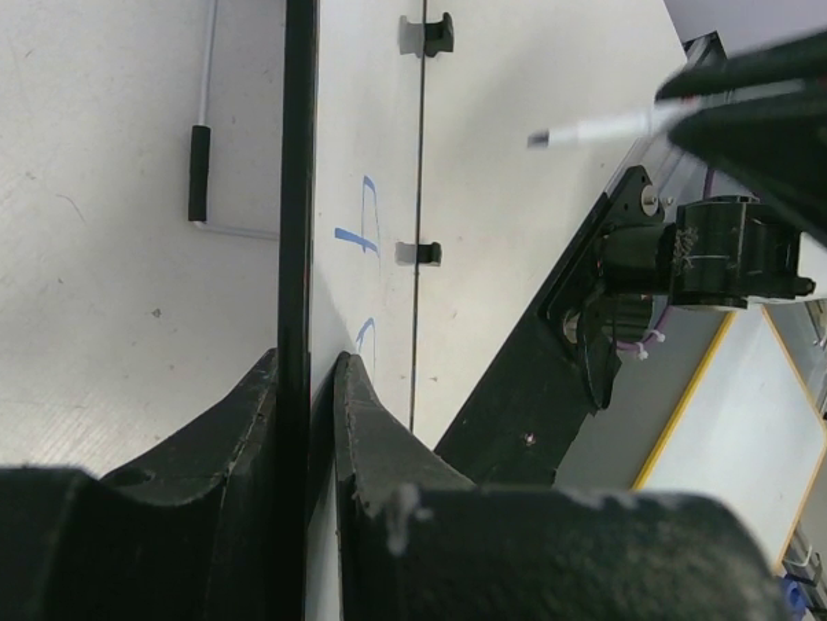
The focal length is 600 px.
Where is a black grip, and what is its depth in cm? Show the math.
Position in the image: (202, 133)
Opposite edges: (197, 222), (200, 125)
Size in the image = sqrt((200 - 197)^2 + (222 - 125)^2) = 97 px
True size ≈ 5.4 cm
Depth = focal length * true size / size in the image = 600 * 5.4 / 97 = 33.4 cm
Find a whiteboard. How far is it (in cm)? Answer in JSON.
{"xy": [739, 448], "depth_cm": 68.4}
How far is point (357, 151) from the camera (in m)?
0.15
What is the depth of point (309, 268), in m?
0.11
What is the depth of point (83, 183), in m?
0.30
